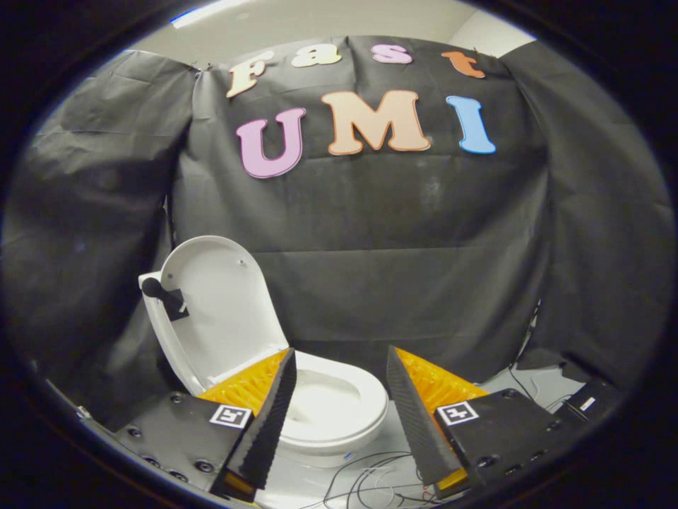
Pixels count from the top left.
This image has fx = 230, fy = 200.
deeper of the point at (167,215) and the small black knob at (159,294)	The point at (167,215)
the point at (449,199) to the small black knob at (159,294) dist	874 mm
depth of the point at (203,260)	528 mm
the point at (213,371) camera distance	464 mm
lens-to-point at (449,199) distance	704 mm
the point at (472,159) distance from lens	653 mm
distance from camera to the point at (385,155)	703 mm
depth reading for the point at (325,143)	720 mm
